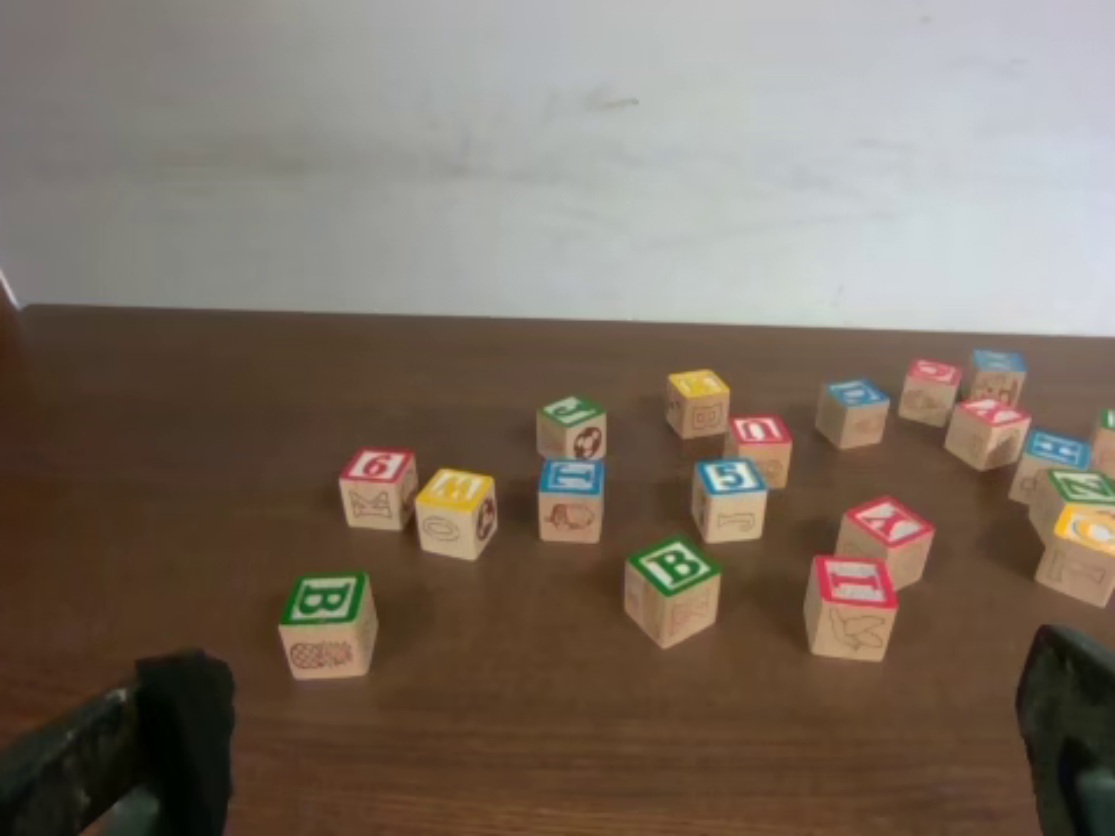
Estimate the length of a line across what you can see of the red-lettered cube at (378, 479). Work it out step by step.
Actual size: about 4.1 cm
Edge pixels: (378, 449), (378, 528)
Apparent size = 528 - 449 = 79 px
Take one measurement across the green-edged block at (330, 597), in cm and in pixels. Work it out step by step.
Actual size: about 2.9 cm
Edge pixels: (289, 597), (361, 597)
Apparent size = 361 - 289 = 72 px
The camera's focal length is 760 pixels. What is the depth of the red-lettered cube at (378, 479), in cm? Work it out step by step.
Depth = focal length * actual size / apparent size = 760 * 4.1 / 79 = 39.4 cm
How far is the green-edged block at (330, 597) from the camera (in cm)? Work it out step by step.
Depth = focal length * actual size / apparent size = 760 * 2.9 / 72 = 30.6 cm
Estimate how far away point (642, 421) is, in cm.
48.9
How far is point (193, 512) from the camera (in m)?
0.404
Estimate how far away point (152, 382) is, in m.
0.534
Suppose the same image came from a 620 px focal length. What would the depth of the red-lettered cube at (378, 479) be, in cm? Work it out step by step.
Depth = focal length * actual size / apparent size = 620 * 4.1 / 79 = 32.2 cm
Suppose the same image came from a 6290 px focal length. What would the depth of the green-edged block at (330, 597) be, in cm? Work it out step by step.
Depth = focal length * actual size / apparent size = 6290 * 2.9 / 72 = 253.3 cm
